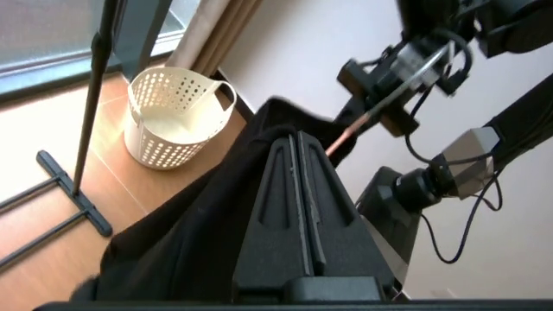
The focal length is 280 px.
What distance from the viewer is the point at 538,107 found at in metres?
0.433

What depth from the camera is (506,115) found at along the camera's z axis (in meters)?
0.472

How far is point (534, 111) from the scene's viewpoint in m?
0.437

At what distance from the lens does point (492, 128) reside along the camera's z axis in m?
0.488

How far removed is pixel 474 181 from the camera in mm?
527

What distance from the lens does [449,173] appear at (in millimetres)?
552

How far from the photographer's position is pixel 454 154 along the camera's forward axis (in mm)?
536
